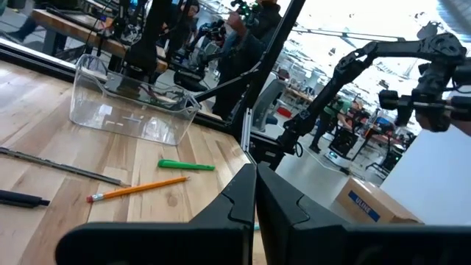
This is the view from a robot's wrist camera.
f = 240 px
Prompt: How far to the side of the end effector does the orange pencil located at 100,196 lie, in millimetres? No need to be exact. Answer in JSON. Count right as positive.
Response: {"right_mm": -198}

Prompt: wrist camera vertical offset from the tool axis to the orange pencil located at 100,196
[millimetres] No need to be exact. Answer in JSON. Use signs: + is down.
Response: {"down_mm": 135}

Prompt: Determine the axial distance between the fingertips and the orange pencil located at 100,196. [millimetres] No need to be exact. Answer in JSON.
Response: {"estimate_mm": 178}

